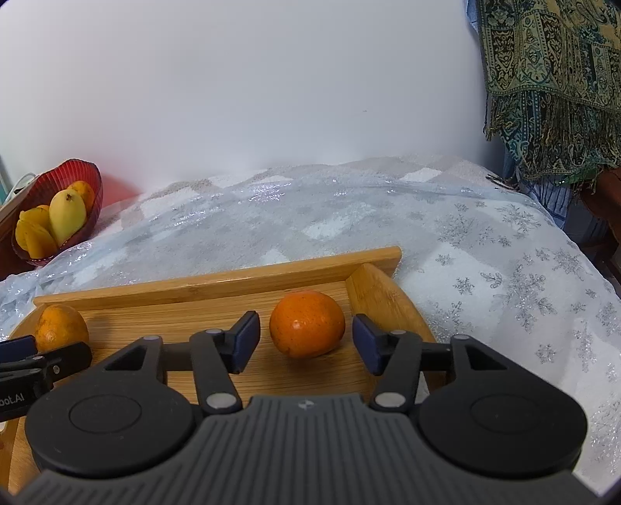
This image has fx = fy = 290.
Prompt: Sorting detections by x descending, would the red bowl at (78, 175) come after or before an object sitting exactly at the image centre?
1. before
2. after
Response: 2.

Prompt: If this photo were placed immediately to the right of another photo, would the red bowl at (78, 175) be closer to the join than to this photo's outer edge?
1. yes
2. no
Response: 1.

Prompt: Would the wooden tray at (217, 280) mostly fit inside a crop of the image's left half?
1. no
2. yes
Response: 2.

